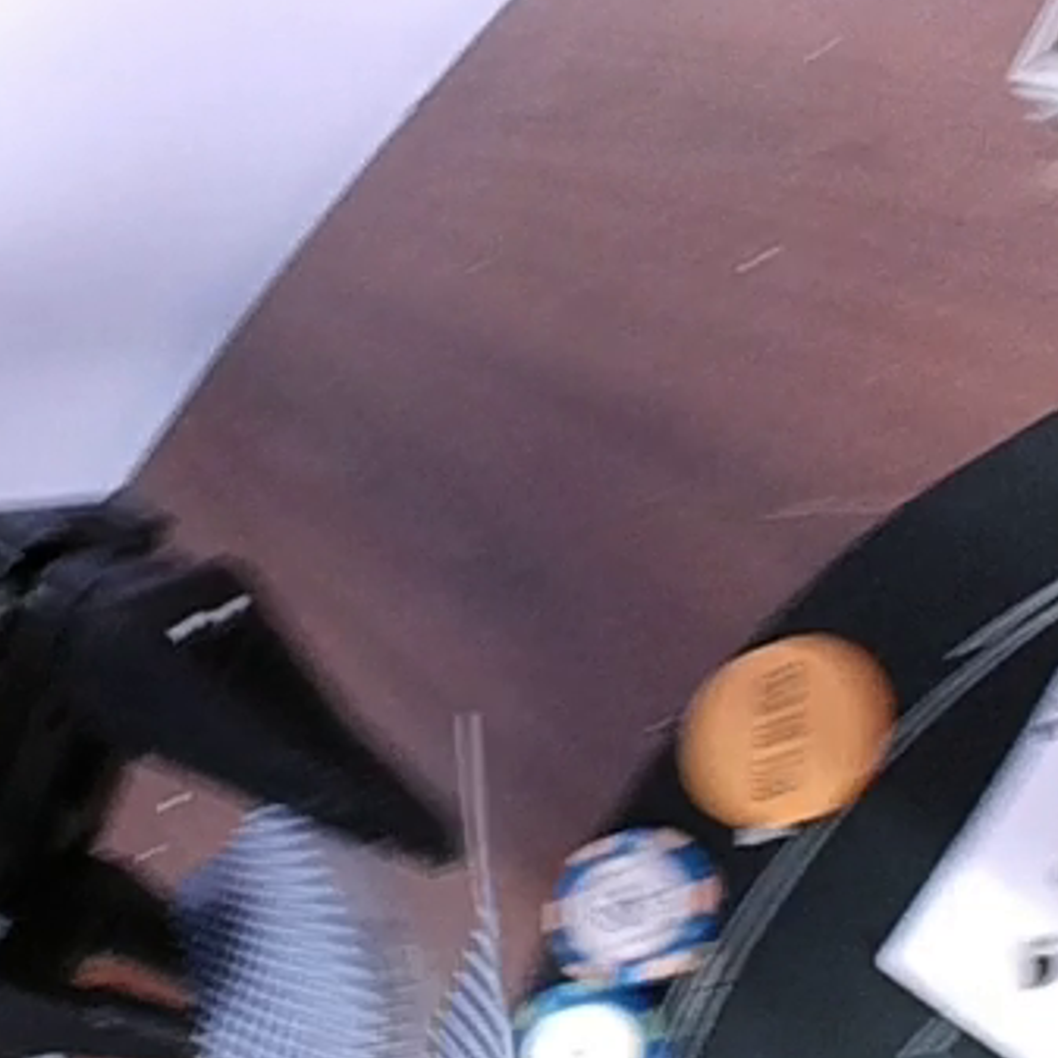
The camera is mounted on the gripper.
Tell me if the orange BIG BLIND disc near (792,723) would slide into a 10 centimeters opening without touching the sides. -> yep
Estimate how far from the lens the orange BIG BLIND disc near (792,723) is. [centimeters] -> 26 centimeters
